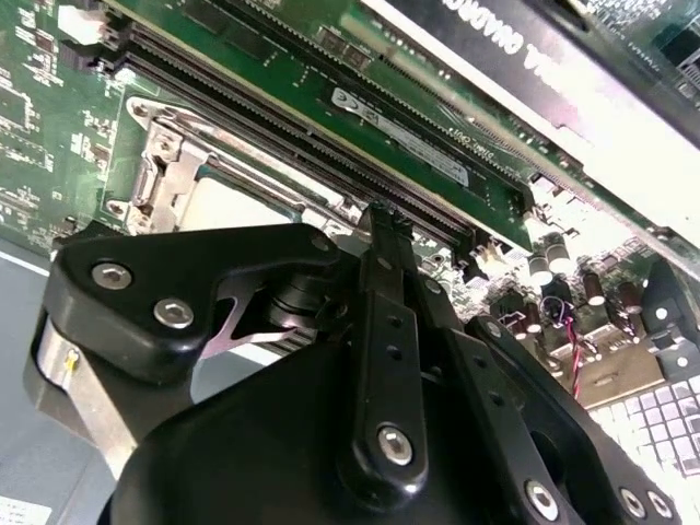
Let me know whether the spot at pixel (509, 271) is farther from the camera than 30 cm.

nope

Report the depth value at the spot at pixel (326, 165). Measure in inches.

5.9 in

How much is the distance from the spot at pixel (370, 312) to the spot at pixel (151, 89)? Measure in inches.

4.4 in

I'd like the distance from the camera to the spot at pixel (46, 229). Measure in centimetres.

20.6 cm

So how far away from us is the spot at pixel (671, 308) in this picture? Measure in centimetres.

17.0 cm

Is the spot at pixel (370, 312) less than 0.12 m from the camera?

yep

